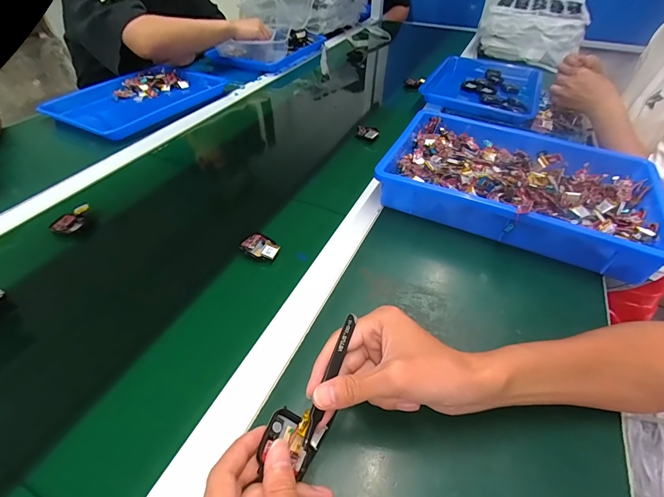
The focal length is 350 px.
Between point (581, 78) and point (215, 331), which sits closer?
point (215, 331)

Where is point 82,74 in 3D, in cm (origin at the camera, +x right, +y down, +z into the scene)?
(-73.3, -51.1, 102.3)

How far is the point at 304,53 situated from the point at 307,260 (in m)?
0.88

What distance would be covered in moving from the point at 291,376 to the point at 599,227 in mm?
415

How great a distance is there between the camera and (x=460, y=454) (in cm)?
28.6

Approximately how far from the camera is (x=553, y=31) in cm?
97.2

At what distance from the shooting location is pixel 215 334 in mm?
406

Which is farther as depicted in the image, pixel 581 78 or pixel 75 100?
pixel 75 100

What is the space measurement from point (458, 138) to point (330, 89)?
877 millimetres

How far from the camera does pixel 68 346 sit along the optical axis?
63.5 centimetres

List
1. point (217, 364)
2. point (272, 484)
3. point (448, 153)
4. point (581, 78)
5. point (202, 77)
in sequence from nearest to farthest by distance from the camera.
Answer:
point (272, 484)
point (217, 364)
point (448, 153)
point (581, 78)
point (202, 77)

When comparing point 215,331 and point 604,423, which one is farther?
point 215,331

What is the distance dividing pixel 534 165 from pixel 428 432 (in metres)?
0.41

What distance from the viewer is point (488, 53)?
106.2cm

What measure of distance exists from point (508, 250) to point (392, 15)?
1.76 meters

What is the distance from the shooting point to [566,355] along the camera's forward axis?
0.28 metres

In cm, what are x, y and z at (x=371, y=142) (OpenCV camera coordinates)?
(7.8, -20.8, 67.6)

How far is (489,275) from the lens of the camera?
1.443ft

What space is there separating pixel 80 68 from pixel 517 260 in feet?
4.08

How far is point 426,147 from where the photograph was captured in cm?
57.8

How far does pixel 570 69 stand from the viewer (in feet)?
2.27

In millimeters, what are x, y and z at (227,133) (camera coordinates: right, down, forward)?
(-363, -399, 1202)

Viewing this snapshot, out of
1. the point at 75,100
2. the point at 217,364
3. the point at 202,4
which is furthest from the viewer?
the point at 202,4
